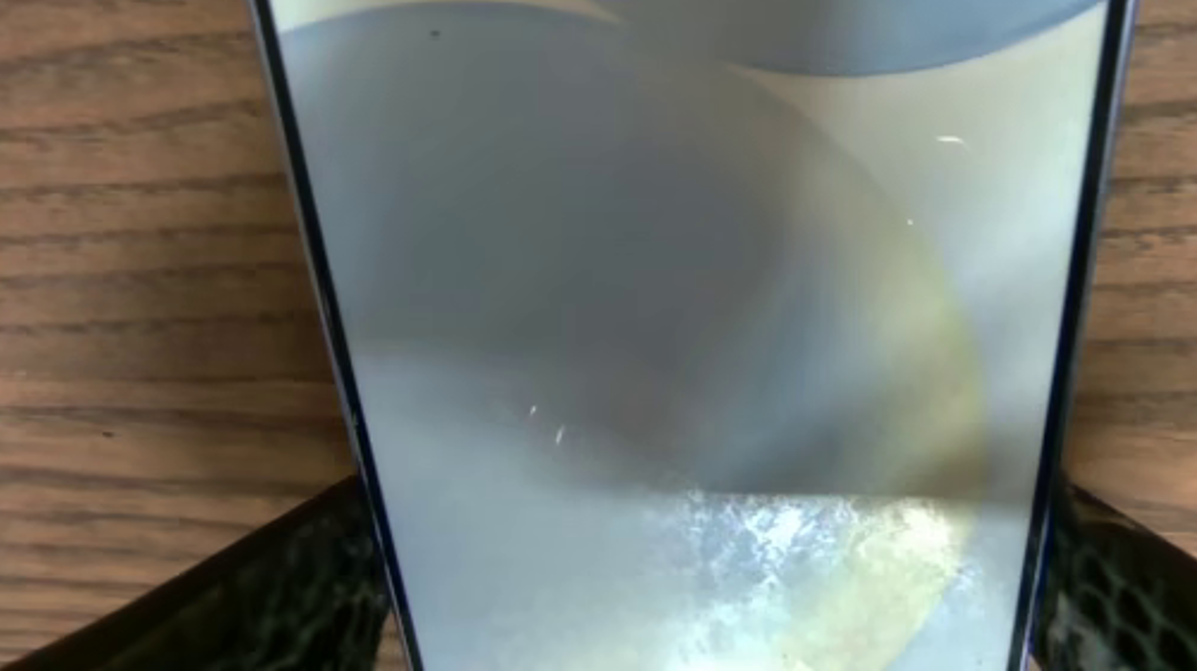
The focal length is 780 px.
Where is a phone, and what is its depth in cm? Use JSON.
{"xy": [696, 53], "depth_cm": 6.5}
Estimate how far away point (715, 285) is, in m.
0.074
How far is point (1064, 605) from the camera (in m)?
0.085
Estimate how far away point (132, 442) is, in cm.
9.3
